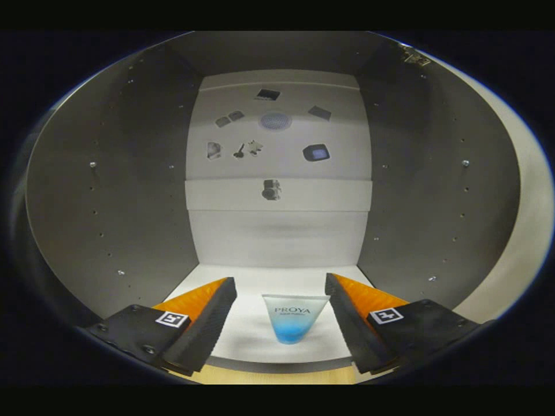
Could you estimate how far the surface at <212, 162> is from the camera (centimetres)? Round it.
35 cm

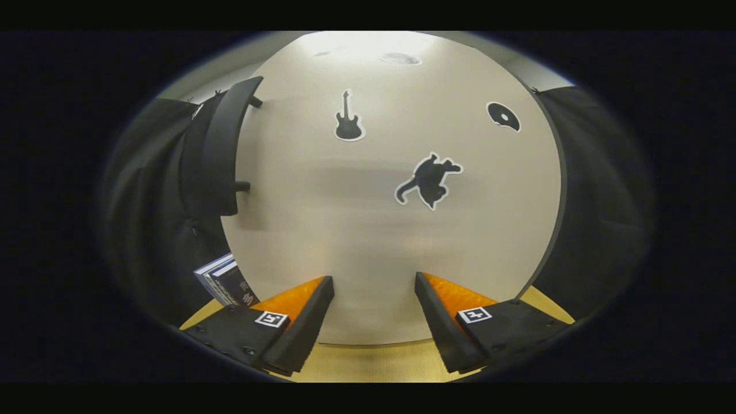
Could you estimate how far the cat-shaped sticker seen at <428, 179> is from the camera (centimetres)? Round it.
14 cm

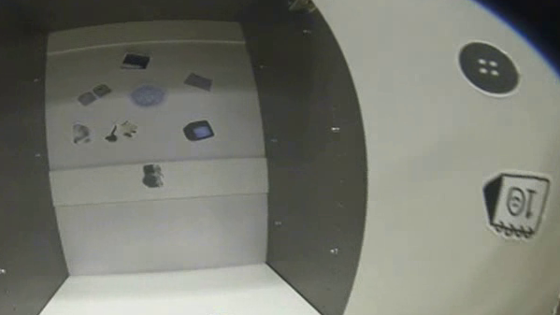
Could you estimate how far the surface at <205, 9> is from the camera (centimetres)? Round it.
49 cm

